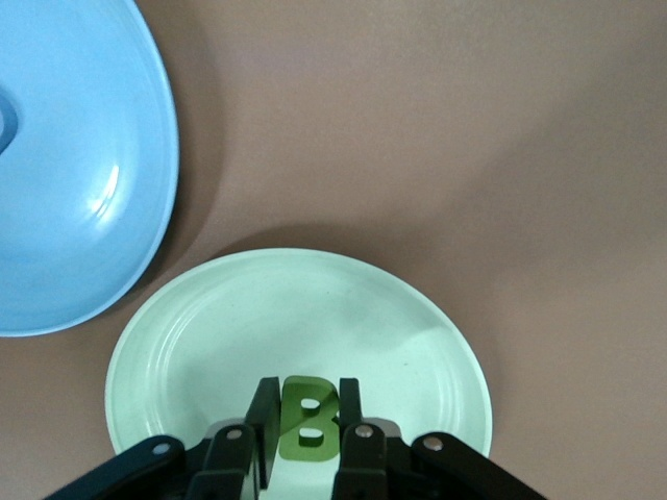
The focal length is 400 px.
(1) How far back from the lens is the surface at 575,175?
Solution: Around 18.8 cm.
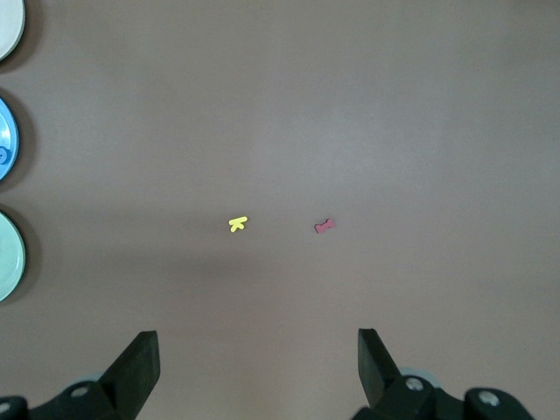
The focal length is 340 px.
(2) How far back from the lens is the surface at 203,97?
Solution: Around 59.4 cm.
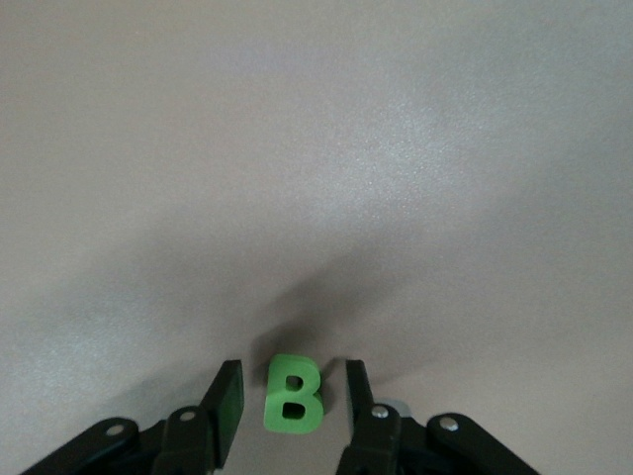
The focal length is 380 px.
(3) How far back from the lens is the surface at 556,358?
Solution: Around 16.7 cm.
